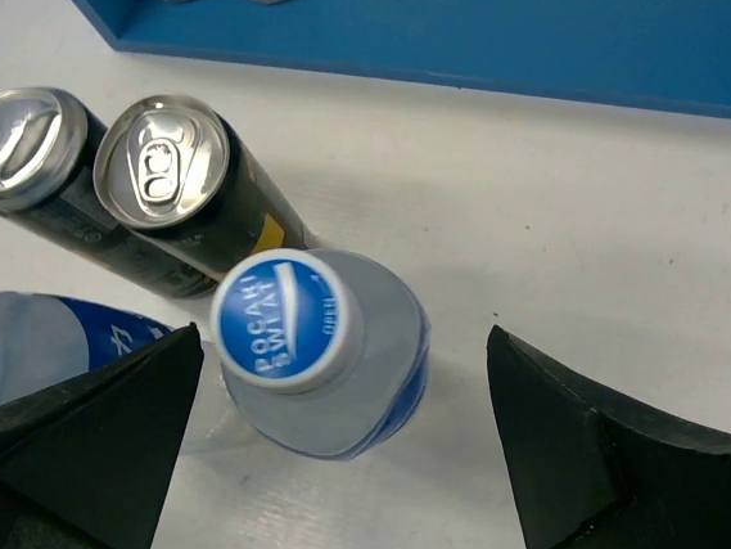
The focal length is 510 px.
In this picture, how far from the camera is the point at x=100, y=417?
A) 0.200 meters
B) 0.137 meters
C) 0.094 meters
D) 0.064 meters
C
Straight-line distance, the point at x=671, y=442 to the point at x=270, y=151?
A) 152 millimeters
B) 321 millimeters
B
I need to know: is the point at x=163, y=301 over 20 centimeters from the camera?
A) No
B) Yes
B
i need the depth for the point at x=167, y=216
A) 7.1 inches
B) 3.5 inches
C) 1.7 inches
A
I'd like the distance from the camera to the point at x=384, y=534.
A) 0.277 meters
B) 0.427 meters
A
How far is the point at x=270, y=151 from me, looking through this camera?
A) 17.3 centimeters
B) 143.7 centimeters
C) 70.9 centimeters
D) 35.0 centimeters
D
